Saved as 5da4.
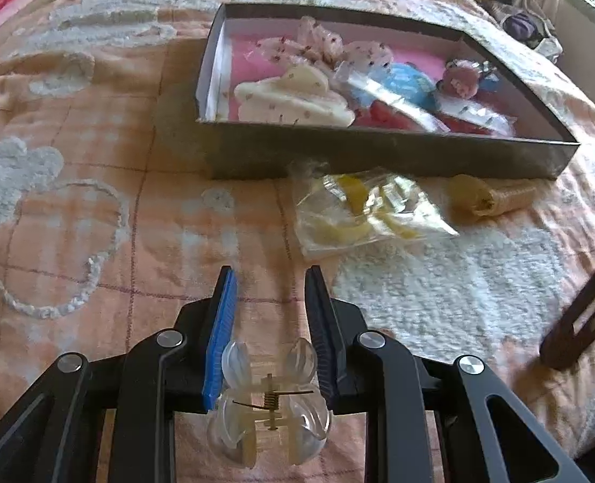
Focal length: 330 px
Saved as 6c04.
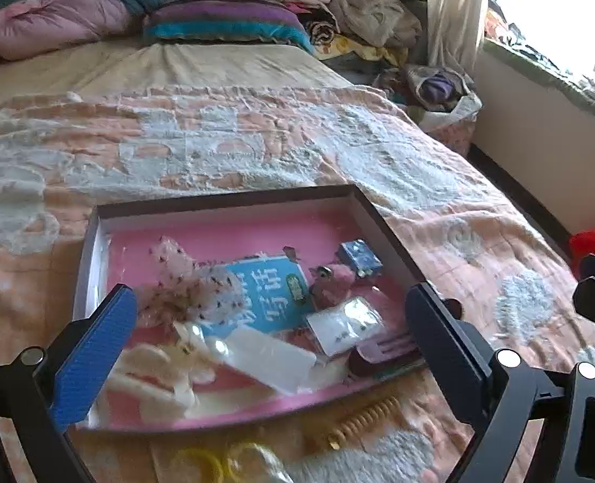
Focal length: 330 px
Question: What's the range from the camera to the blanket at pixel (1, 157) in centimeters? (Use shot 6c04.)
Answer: About 35.3 centimetres from the camera.

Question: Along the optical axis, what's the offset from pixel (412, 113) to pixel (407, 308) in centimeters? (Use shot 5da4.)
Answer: Depth difference is -4.8 centimetres.

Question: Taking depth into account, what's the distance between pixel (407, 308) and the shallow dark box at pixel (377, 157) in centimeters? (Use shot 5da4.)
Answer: It's about 8.3 centimetres.

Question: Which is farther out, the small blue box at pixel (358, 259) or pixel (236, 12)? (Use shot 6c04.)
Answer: That would be pixel (236, 12).

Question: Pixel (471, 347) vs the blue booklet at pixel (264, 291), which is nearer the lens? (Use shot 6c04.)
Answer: Pixel (471, 347), it seems.

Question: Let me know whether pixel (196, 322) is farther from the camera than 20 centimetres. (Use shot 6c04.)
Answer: yes

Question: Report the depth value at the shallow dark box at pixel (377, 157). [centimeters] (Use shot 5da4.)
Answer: 17.6 centimetres or so.

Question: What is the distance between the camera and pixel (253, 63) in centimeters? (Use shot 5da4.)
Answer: I'd estimate 26.0 centimetres.

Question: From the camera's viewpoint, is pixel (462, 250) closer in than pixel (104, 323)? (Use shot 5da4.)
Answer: no

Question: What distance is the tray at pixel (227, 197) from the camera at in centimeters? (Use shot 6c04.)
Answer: Roughly 34.7 centimetres.

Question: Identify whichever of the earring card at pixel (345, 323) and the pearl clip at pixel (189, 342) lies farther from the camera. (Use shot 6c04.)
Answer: That would be the earring card.

